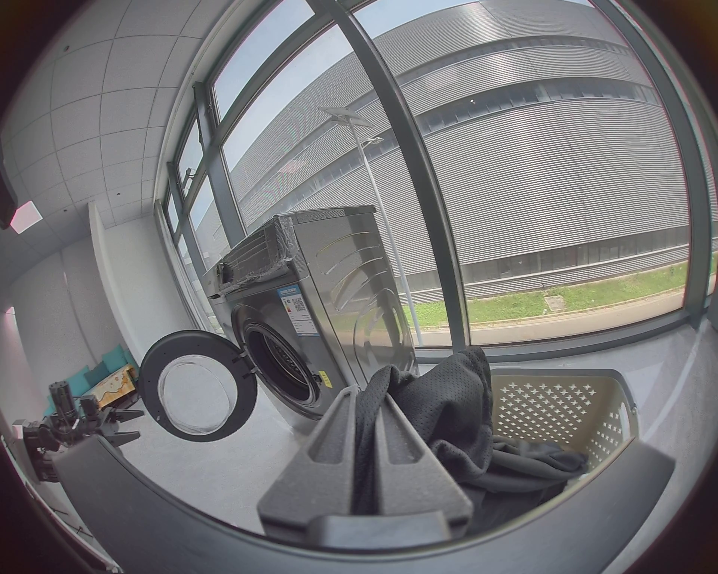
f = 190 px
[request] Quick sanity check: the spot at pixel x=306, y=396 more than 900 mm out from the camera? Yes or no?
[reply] no
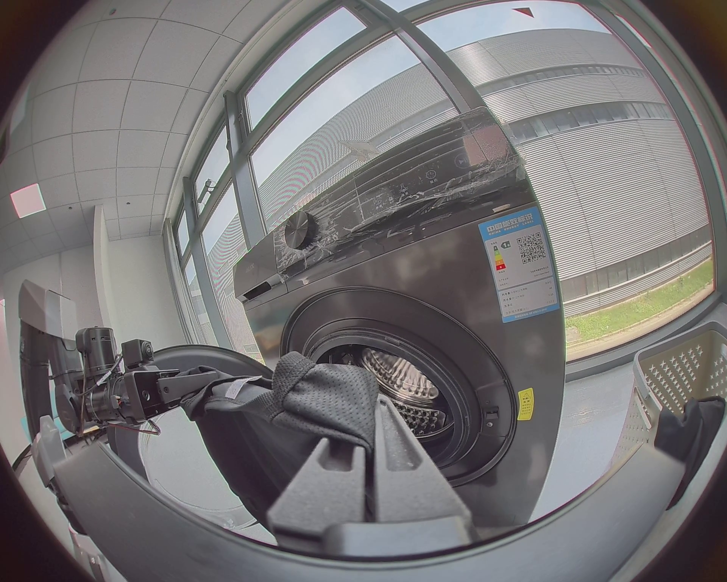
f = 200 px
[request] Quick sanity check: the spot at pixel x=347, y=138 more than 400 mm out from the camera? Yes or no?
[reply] yes
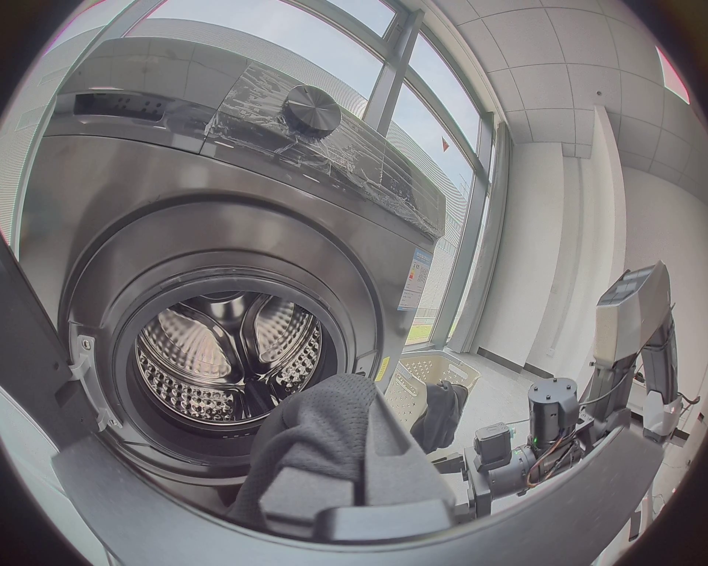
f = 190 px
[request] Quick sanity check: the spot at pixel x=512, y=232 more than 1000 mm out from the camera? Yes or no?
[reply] yes
